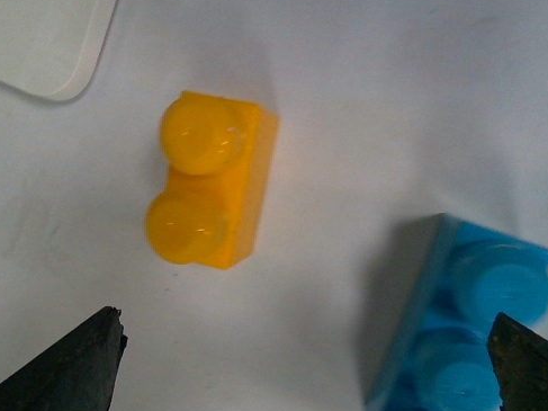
In the gripper's forward direction, the gap from the tips to the yellow block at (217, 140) measures 81mm.
In the left-right direction, the yellow block is displaced from the claw by 25mm left.
According to the wrist camera, the yellow block sits relative to the claw's center line at 17mm up.
